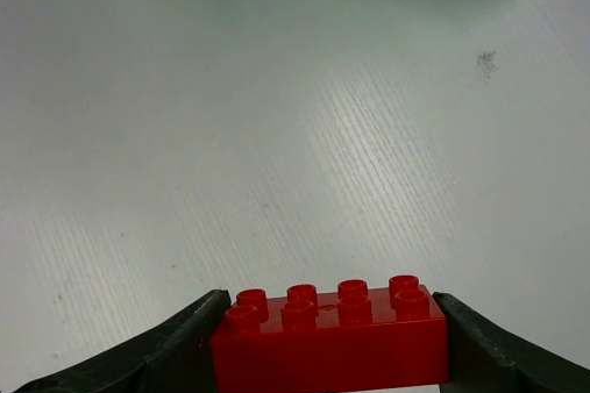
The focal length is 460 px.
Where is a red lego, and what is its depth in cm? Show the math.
Pixel: (305, 343)
Endpoints: (212, 347), (445, 327)
Apparent size = √((445 − 212)² + (347 − 327)²) = 234 px
Physical size ≈ 6.2 cm
Depth = focal length × physical size ÷ apparent size = 460 × 6.2 ÷ 234 = 12.2 cm
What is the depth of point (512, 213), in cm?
28.8
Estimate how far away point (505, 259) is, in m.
0.28
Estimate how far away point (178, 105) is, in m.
0.30
